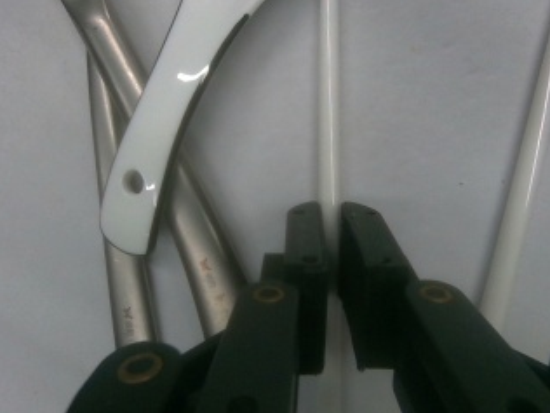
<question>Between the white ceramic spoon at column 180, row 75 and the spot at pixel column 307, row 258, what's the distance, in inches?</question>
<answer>2.2</answer>
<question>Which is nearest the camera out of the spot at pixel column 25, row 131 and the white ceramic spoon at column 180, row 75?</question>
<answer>white ceramic spoon at column 180, row 75</answer>
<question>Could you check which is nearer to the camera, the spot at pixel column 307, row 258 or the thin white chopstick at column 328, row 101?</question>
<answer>spot at pixel column 307, row 258</answer>
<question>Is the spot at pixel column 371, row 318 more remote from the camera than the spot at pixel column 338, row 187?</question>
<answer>no</answer>
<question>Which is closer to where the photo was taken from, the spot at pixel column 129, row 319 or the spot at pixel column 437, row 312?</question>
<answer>spot at pixel column 437, row 312</answer>
